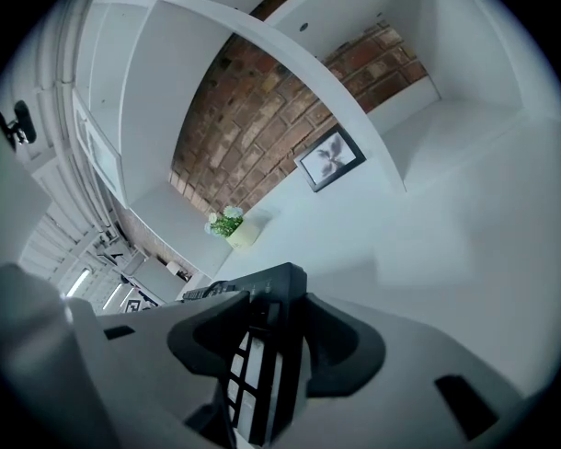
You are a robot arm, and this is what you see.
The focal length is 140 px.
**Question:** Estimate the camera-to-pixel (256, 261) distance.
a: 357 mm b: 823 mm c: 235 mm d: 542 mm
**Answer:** a

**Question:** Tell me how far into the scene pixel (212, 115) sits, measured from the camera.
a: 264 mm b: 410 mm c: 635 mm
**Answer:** b

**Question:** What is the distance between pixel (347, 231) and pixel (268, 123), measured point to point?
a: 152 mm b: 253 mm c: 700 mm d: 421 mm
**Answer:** d

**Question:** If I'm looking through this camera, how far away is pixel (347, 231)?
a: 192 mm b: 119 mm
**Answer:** a

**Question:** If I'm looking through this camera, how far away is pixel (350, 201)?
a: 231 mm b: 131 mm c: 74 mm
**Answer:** a

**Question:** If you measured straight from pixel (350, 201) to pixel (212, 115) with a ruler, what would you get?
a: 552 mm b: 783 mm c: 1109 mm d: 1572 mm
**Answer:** a

